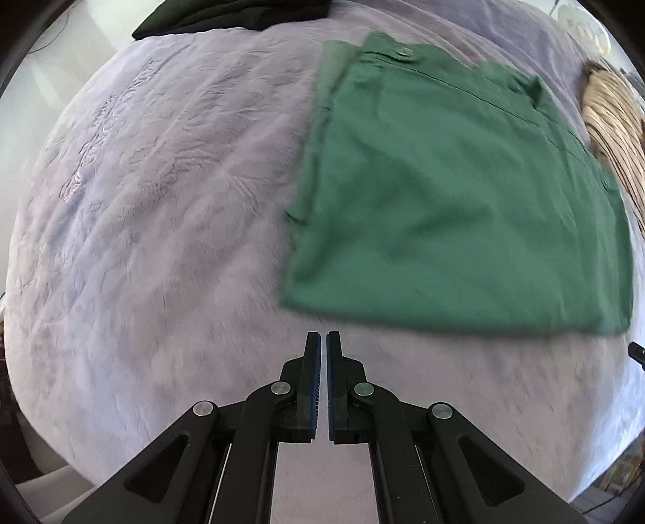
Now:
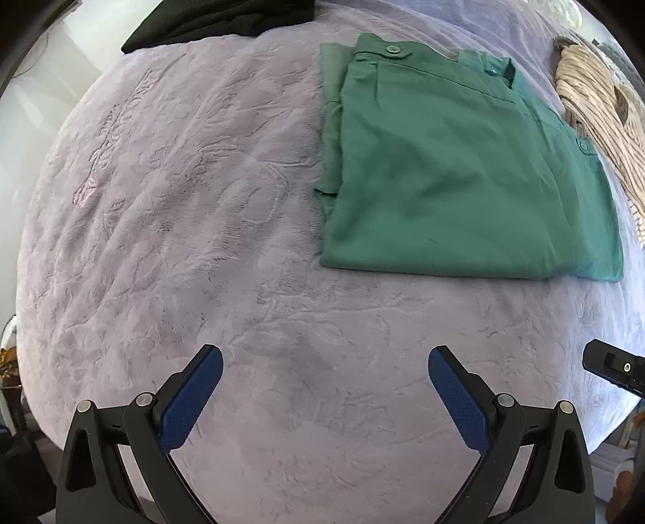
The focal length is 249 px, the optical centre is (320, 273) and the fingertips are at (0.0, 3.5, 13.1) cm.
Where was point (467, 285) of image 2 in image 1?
[452, 343]
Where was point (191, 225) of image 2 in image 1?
[156, 240]
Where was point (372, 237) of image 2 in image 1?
[341, 279]
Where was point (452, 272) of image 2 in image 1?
[436, 327]
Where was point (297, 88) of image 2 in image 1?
[289, 89]
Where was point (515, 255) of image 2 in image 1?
[517, 312]
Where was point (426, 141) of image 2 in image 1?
[430, 165]
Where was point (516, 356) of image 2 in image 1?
[497, 419]
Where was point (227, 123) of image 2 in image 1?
[206, 127]
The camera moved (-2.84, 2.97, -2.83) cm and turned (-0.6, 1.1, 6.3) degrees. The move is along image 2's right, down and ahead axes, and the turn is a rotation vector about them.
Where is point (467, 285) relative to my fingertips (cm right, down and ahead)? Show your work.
Match in image 1: (452, 343)
Lens distortion: too large to triangulate
Depth by eye ≈ 19.1 cm
Right of the camera ≈ 12.8 cm
Down from the camera ≈ 1.1 cm
Offset = (right, down, depth) - fingertips = (12.8, 1.1, 19.1) - (0.0, 3.5, 13.1) = (12.8, -2.4, 6.0) cm
Between the fingers? no
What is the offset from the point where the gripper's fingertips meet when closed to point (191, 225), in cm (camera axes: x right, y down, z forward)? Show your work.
Match in image 1: (156, 240)
Lens distortion: too large to triangulate
Depth by eye ≈ 19.8 cm
Right of the camera ≈ -11.5 cm
Down from the camera ≈ -4.3 cm
Offset = (right, down, depth) - fingertips = (-11.5, -4.3, 19.8) - (0.0, 3.5, 13.1) = (-11.5, -7.8, 6.7) cm
Between the fingers? no
